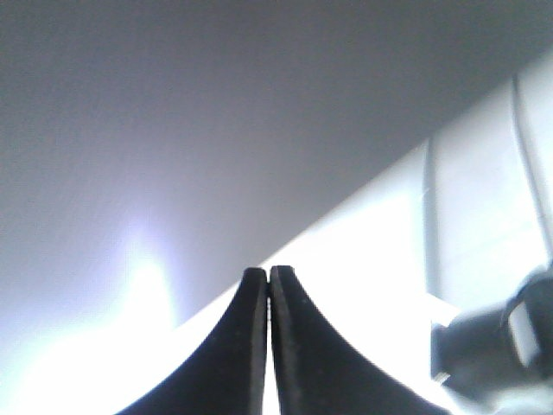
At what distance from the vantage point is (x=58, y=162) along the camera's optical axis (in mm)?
246

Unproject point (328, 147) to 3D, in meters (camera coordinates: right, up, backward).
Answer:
(0.046, 0.030, -0.301)

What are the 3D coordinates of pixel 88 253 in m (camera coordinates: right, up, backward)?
(-0.122, -0.044, -0.303)

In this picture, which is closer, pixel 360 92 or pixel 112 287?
pixel 360 92

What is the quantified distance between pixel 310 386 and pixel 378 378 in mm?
11

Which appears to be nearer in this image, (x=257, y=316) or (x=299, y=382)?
(x=299, y=382)

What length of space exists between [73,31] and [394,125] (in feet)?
0.696

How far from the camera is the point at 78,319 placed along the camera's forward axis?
0.368 m

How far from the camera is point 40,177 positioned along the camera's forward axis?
24.9cm

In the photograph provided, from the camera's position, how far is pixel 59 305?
342mm

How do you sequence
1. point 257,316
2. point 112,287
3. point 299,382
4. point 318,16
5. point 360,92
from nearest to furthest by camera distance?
point 299,382 → point 257,316 → point 318,16 → point 360,92 → point 112,287

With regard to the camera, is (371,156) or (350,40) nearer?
(350,40)

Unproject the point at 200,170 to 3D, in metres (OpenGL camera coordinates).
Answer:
(-0.041, 0.013, -0.277)

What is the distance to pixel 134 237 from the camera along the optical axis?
0.308m

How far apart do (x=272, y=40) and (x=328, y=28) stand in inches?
1.21

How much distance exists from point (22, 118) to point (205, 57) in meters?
0.097

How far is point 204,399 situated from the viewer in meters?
0.062

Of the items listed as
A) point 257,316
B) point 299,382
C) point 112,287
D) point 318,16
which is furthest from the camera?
point 112,287

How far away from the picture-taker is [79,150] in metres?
0.244

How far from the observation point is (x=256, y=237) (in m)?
0.361

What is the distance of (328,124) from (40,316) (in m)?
0.270

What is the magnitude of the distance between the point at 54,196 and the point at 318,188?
186mm

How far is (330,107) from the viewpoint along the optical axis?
0.272 meters
